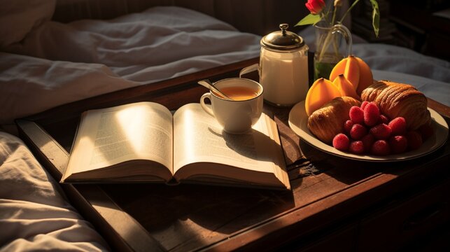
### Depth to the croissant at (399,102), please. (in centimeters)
I'd estimate 119.3 centimeters.

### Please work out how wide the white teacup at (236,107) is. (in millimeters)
Approximately 93 millimeters.

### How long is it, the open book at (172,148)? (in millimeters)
Roughly 327 millimeters at its longest.

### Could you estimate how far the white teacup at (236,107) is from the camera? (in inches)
The depth is 48.0 inches.

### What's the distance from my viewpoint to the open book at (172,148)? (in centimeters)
Depth: 119.2 centimeters.

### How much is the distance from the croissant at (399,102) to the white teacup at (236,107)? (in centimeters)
~26.0 centimeters

